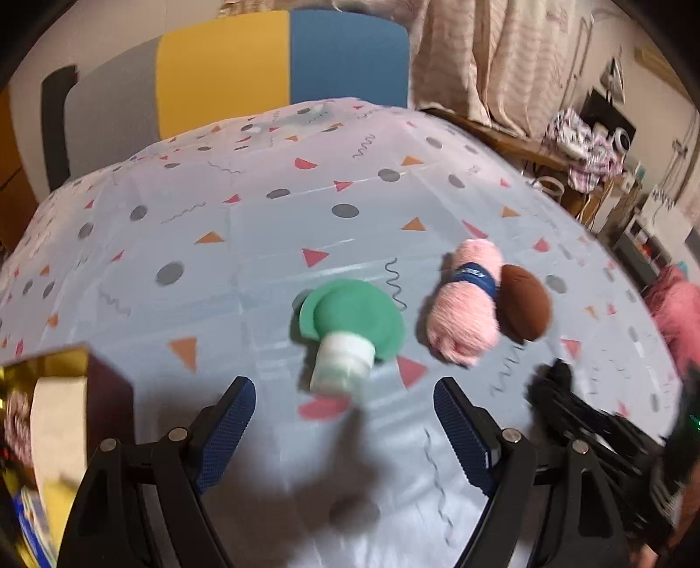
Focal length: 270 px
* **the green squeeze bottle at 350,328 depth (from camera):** 0.168m
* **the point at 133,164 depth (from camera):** 0.352m
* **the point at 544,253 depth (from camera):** 0.288m
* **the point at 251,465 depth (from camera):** 0.135m
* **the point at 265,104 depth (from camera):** 0.567m
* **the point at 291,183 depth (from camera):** 0.330m
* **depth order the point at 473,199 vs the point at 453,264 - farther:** the point at 473,199
